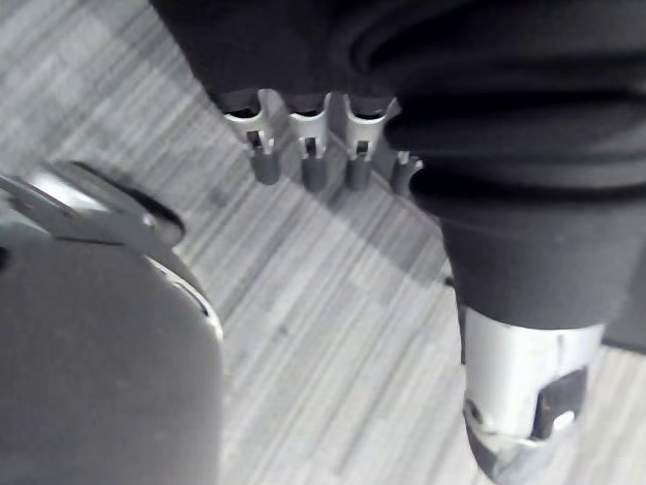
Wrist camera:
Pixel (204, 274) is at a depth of 581 mm.
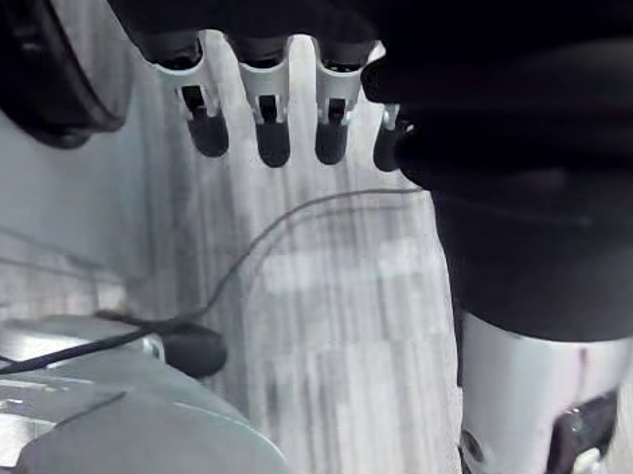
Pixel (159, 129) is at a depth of 626 mm.
